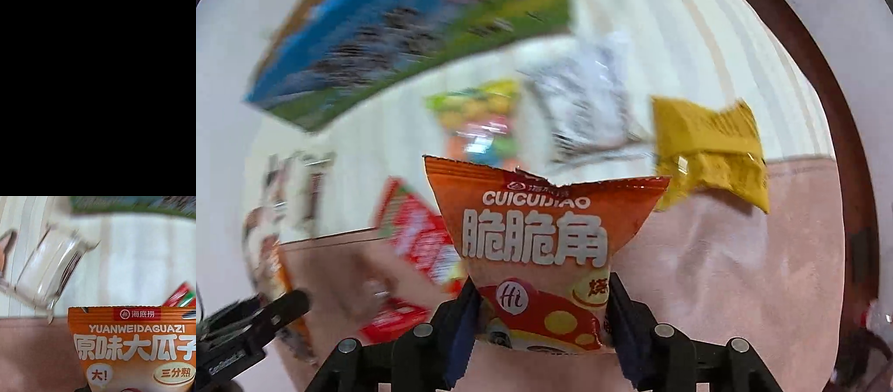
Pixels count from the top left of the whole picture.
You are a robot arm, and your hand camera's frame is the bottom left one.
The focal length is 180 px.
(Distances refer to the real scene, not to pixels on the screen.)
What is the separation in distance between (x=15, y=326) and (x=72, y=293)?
0.249 feet

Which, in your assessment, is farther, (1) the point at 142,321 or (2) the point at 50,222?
(2) the point at 50,222

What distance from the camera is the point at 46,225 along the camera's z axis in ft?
0.632

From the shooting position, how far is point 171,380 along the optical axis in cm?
7.6

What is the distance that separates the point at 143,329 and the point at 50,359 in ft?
0.436

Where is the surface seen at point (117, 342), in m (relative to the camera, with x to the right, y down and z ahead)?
(0.009, 0.022, 0.081)

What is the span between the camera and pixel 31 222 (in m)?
0.197

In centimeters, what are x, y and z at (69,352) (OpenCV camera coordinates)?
(-3.1, 5.9, 17.6)

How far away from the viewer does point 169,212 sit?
0.555 ft

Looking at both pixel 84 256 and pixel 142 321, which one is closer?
pixel 142 321

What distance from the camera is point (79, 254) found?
0.597 feet

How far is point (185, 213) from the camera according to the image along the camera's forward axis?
165mm

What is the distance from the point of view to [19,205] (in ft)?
0.681

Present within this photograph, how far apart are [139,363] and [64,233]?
15.8 centimetres

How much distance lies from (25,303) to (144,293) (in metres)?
0.124

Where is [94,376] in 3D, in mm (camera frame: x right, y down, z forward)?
(-3, 41, 83)

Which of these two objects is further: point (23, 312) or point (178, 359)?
point (23, 312)

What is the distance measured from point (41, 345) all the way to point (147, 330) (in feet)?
0.449

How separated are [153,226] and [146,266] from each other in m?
0.048

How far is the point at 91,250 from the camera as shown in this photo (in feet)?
0.596

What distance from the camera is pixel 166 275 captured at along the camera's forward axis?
0.173 metres
